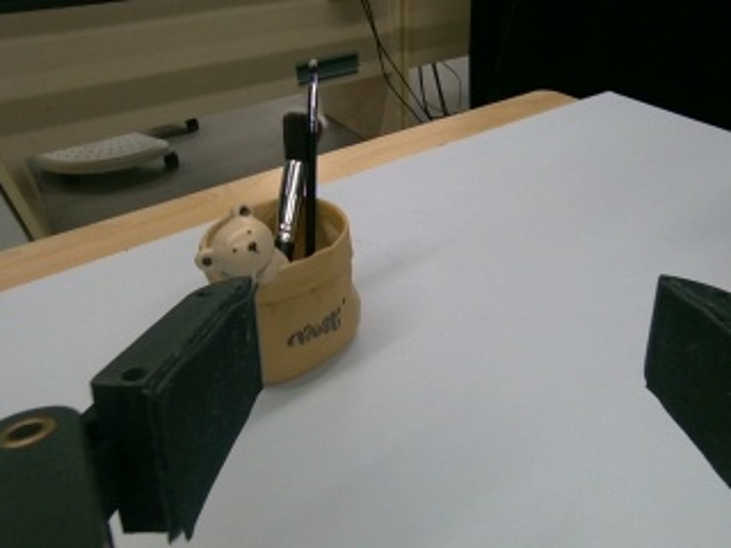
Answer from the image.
Operator: What is the Euclidean distance between the pot at (300, 302) and point (215, 425)?
Robot: ~0.6 feet
Operator: Please verify whether the lens is less than 0.4 feet from the pot at (300, 302). Write 1 for yes and 0 for no.
Robot: 0
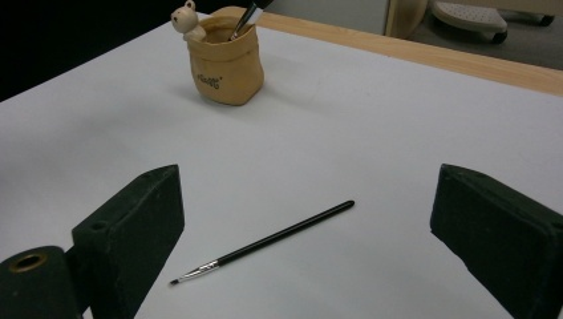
Operator: What is the Euclidean distance between point (373, 223) and the thin brush at (262, 243)?
Robot: ~0.3 feet
Operator: Please verify whether the lens is less than 0.91 feet from the thin brush at (262, 243). Write 1 for yes and 0 for no.
Robot: 1
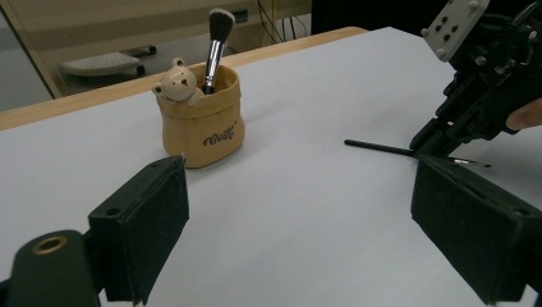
Operator: What is the Euclidean distance between the cup at (200, 122) and point (361, 276)?
Robot: ~0.6 feet
Operator: Please verify whether the lens is less than 0.6 feet from the brush at (385, 146). Write 1 for yes and 0 for no.
Robot: 0
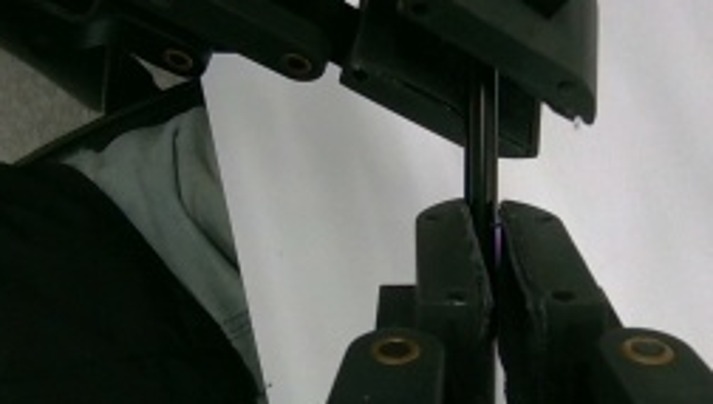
Operator: What is the Euclidean distance between the stick at (482, 153) and point (154, 218)?
Robot: ~1.0 feet
Operator: Please verify whether the lens is less than 0.5 feet from point (536, 351). Write 1 for yes and 0 for no.
Robot: 1
